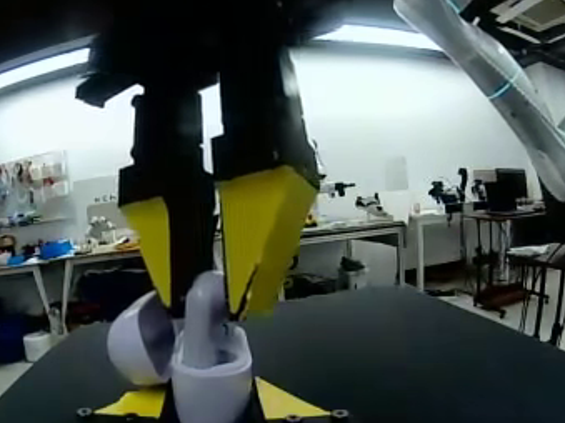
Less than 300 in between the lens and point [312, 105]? yes
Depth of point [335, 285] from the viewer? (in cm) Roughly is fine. approx. 297 cm
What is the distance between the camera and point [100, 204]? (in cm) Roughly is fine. approx. 281 cm
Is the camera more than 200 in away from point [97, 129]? no
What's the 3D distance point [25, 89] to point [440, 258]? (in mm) approx. 4696 mm
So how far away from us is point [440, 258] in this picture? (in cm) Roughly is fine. approx. 355 cm
